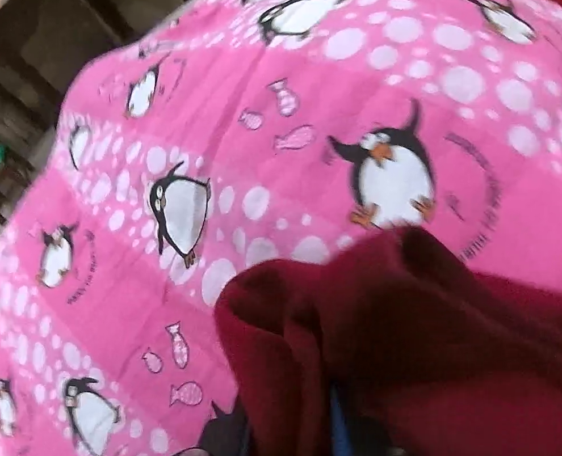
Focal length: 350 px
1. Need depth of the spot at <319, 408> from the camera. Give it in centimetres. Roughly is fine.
Roughly 9 cm
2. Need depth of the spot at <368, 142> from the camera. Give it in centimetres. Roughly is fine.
Roughly 14 cm
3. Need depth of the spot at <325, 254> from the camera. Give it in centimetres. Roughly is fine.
Roughly 13 cm
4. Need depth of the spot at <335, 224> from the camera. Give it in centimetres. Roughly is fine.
Roughly 13 cm
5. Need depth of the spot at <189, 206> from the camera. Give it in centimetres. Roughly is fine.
Roughly 18 cm
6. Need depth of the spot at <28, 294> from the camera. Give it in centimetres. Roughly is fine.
Roughly 21 cm
